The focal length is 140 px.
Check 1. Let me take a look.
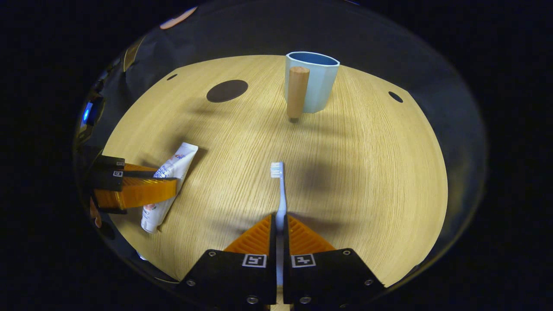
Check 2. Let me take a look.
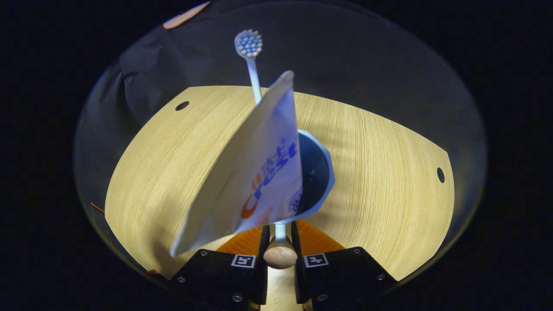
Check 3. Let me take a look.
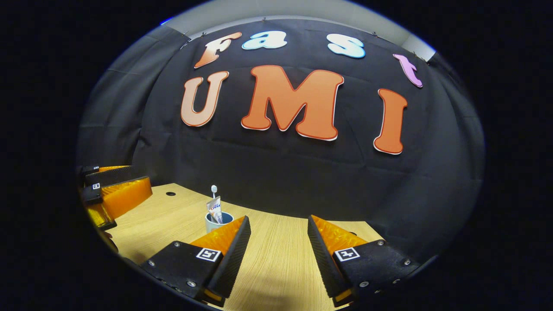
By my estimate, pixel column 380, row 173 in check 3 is 41.8 centimeters from the camera.
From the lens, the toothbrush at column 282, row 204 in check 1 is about 15.9 centimeters away.
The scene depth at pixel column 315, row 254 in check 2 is 7.1 centimeters.
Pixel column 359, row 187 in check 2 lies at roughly 19.5 centimeters from the camera.
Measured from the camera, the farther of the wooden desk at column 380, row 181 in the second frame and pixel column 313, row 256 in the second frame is the wooden desk at column 380, row 181 in the second frame.
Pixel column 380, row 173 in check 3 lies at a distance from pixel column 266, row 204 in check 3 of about 47.6 centimeters.
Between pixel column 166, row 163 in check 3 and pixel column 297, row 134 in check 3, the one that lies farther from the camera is pixel column 166, row 163 in check 3.
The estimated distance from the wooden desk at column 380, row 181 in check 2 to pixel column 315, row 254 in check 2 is 20.5 centimeters.
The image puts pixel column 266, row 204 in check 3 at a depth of 53.8 centimeters.
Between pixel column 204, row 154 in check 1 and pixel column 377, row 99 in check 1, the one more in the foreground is pixel column 204, row 154 in check 1.
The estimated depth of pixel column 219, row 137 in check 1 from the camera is 21.9 centimeters.
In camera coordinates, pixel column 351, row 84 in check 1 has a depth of 28.0 centimeters.
